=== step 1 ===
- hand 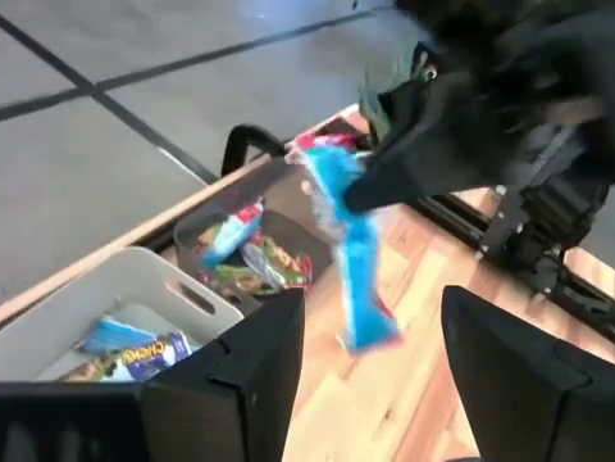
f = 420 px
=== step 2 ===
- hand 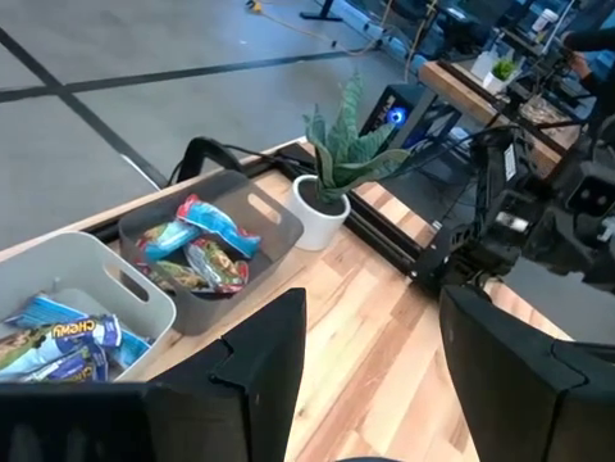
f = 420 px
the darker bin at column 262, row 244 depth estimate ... 60.2 cm.
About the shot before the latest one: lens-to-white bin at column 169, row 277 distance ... 38.5 cm.
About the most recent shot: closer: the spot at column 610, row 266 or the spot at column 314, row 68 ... The spot at column 610, row 266.
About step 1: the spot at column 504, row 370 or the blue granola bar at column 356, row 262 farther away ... The blue granola bar at column 356, row 262.
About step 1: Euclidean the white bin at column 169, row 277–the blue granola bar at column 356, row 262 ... 24.1 cm.
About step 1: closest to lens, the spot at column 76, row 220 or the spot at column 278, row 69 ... The spot at column 76, row 220.
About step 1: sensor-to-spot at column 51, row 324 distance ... 34.4 cm.
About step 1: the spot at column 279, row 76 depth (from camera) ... 261.5 cm.
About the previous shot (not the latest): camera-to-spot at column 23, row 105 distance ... 183.8 cm.
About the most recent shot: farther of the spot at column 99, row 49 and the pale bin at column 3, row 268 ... The spot at column 99, row 49.
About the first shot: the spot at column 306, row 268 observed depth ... 47.6 cm.
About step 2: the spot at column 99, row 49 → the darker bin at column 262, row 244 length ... 234.1 cm.
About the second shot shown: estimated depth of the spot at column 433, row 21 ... 360.6 cm.
